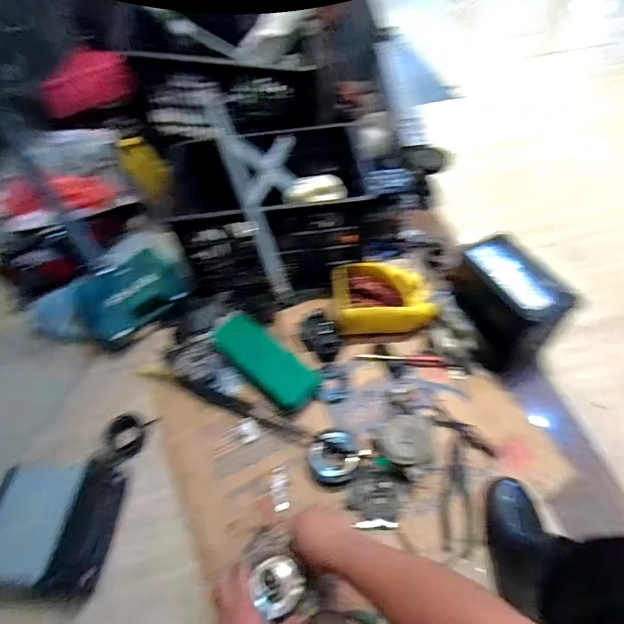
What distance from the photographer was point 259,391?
871 mm

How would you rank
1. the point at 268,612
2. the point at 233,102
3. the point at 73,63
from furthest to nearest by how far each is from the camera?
the point at 73,63, the point at 233,102, the point at 268,612

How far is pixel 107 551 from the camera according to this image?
69.9 centimetres

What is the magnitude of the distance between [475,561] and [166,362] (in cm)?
74.4

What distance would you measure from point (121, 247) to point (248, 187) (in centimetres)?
62.0

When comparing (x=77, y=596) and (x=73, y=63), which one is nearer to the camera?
(x=77, y=596)

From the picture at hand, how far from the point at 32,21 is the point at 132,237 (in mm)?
717

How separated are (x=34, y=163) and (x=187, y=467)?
40.00 inches

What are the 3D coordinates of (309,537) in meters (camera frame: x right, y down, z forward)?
(-0.003, 0.293, 0.507)

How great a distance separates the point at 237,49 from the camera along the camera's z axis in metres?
1.171

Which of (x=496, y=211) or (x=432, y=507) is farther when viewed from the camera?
(x=496, y=211)

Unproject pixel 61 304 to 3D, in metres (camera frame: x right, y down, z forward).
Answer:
(-0.640, -0.018, 0.994)

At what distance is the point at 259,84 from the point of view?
1.065 m

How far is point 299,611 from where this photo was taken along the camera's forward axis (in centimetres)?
53.8

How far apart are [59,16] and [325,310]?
1319 mm

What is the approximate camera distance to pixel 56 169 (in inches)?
47.21

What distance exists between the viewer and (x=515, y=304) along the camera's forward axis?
762 mm

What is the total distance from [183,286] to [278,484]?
0.575m

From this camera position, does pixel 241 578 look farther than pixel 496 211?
No

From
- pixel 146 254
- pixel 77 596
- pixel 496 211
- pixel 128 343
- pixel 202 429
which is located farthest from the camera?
pixel 496 211

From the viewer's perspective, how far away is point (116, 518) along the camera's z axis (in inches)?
28.59

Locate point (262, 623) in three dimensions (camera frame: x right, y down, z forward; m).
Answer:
(-0.064, 0.401, 0.501)

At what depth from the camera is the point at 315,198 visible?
940 mm
